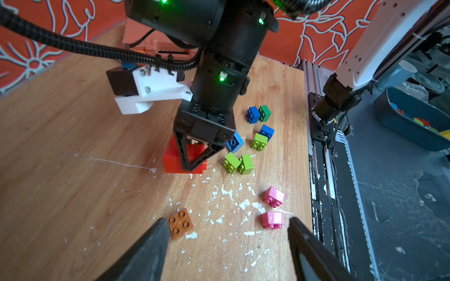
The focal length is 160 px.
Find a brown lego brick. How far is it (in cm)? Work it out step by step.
Location: (180, 220)
Opposite edges: (174, 214), (185, 233)
Apparent size = √((185 − 174)² + (233 − 214)²) = 22 px
Real size ≈ 3.5 cm
Distance from the camera = focal length × real size / apparent size = 160 × 3.5 / 22 = 25.5 cm
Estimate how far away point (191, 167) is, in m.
0.227
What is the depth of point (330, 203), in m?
0.359
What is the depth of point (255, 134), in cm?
38.1
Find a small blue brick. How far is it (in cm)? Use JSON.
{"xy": [233, 146], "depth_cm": 37.2}
